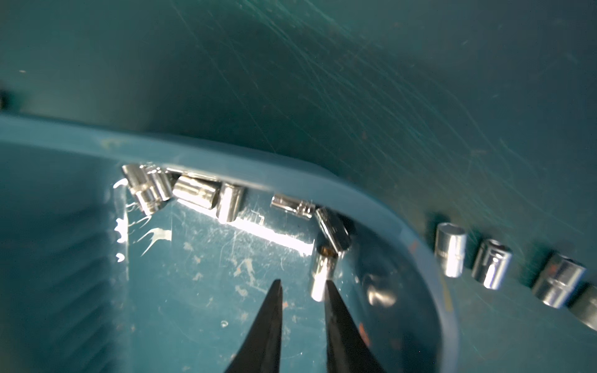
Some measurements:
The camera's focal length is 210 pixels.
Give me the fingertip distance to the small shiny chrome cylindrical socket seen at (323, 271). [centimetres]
Distance is 2.2 centimetres.

